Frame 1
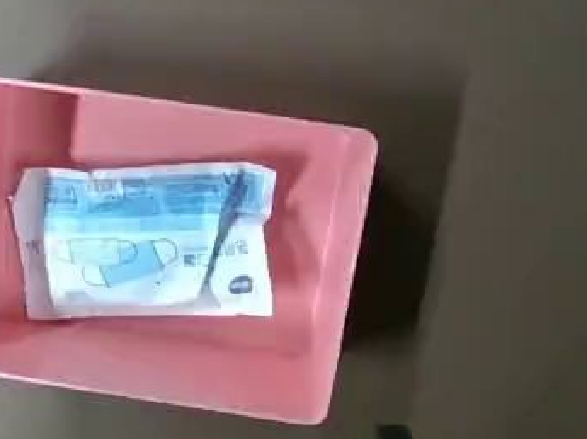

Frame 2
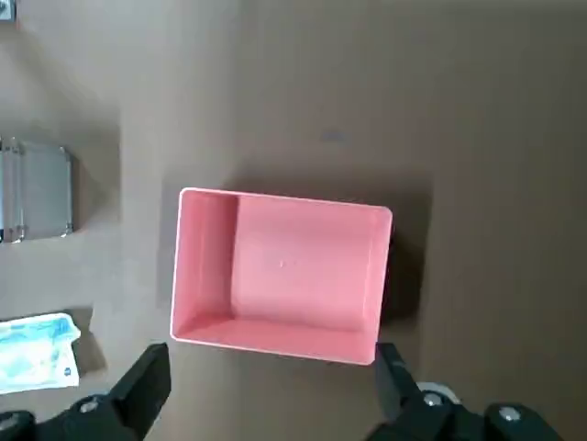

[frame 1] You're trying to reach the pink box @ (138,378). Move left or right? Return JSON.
{"answer": "left"}
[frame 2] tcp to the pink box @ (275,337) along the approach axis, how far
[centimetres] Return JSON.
{"answer_cm": 40.6}
